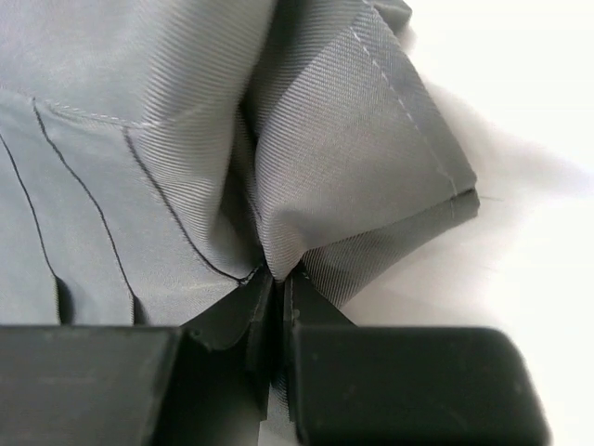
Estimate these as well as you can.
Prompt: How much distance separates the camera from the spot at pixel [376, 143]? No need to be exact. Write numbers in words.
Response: one hundred thirteen millimetres

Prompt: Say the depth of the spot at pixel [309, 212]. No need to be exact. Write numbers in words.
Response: one hundred eighteen millimetres

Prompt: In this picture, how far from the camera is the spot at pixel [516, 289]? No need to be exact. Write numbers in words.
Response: one hundred twenty-six millimetres

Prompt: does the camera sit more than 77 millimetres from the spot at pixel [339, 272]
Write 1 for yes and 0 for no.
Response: 1

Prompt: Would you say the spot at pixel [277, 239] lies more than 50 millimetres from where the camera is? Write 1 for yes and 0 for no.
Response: 1

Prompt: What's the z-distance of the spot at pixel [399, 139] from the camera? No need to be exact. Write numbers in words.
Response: one hundred twelve millimetres

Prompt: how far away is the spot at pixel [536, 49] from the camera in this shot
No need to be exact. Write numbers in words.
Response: ninety-eight millimetres

